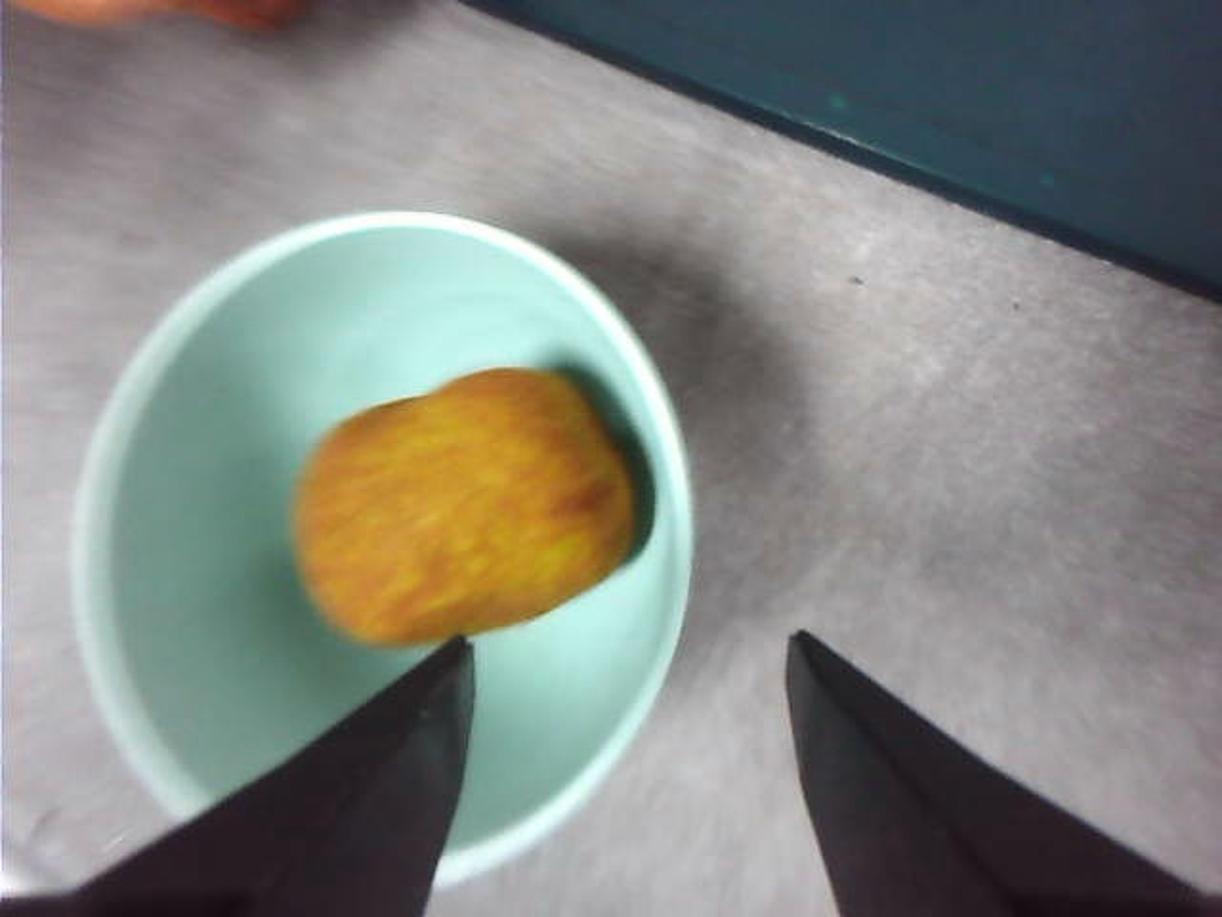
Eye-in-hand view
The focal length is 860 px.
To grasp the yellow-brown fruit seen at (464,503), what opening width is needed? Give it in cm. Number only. 4.9
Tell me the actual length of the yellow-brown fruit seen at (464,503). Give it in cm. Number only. 6.9
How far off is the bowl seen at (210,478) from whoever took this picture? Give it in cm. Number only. 18.8
